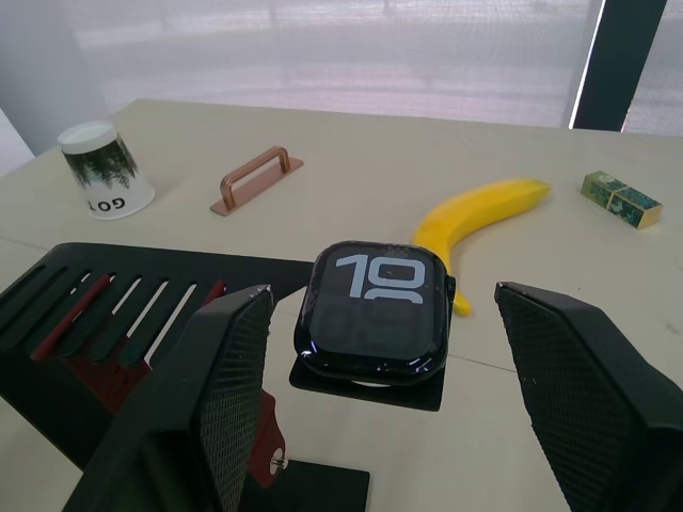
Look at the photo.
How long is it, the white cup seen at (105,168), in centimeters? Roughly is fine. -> 11
